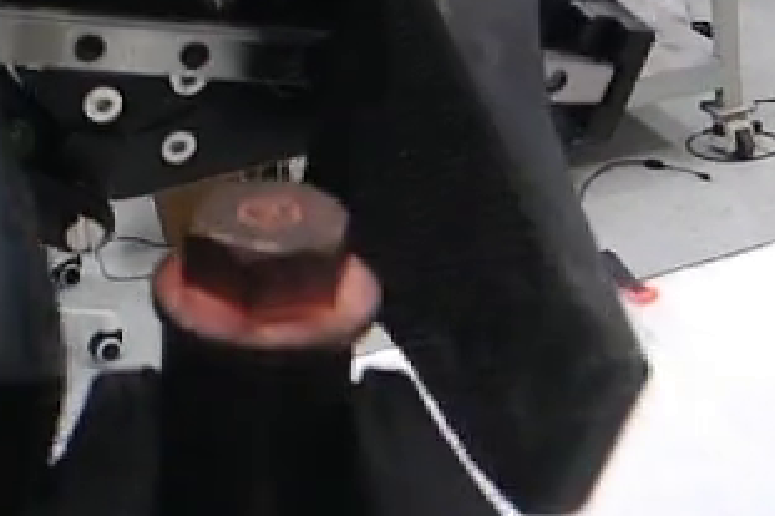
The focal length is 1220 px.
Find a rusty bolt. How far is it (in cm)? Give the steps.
Location: (267, 243)
Edges: (185, 248), (347, 248)
Size in pixels = 347 - 185 = 162 px
Physical size ≈ 1.3 cm
Depth = focal length · physical size / size in pixels = 1220 · 1.3 / 162 = 9.8 cm
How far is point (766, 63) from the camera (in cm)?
291.4
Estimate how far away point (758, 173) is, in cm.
240.8
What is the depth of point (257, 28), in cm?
15.3
